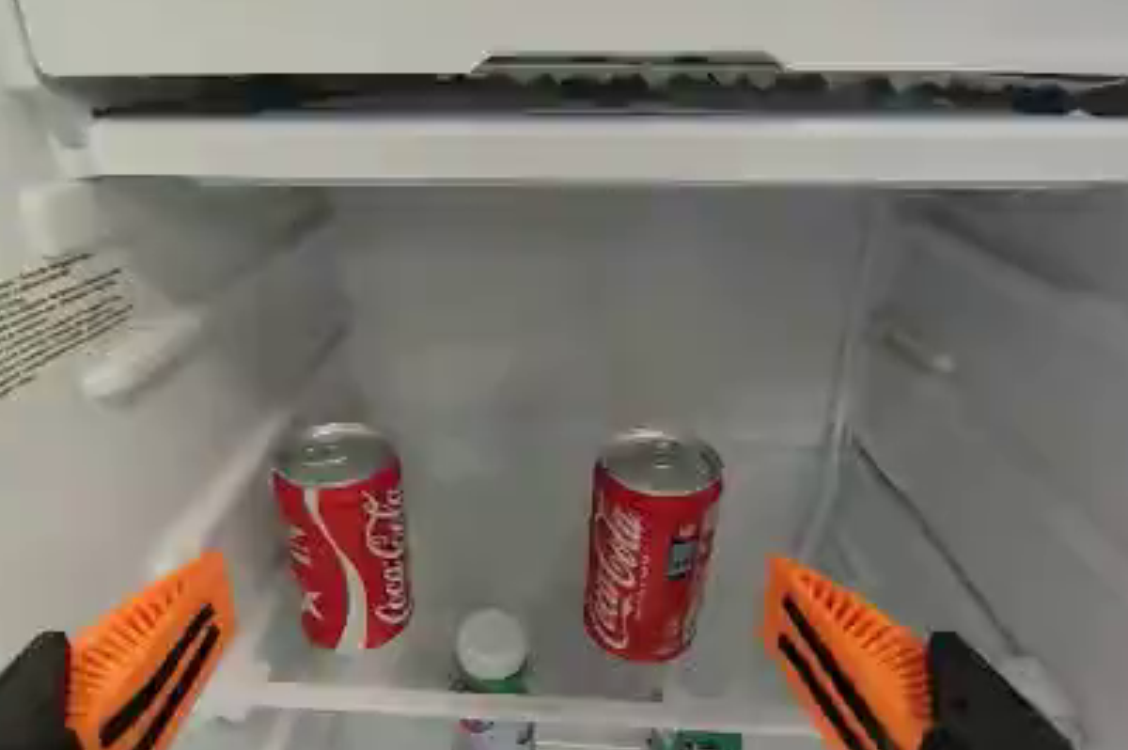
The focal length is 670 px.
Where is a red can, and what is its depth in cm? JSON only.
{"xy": [655, 500], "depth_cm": 28.4}
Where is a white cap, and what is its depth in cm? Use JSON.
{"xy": [492, 641], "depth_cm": 38.6}
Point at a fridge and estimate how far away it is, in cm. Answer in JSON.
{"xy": [861, 105], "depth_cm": 19.3}
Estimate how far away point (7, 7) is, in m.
0.179
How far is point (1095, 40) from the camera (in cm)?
17.2
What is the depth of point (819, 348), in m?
0.496
